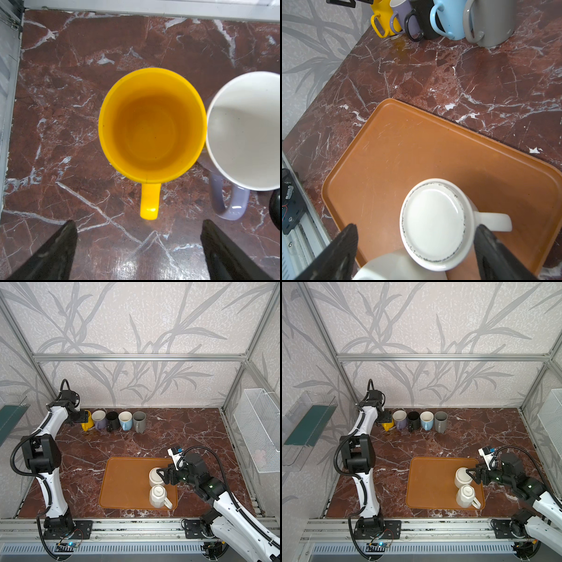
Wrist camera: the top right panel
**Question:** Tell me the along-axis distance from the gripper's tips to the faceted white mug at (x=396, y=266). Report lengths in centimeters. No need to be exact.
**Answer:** 2cm

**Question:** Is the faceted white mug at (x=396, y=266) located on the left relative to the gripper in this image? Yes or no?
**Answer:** yes

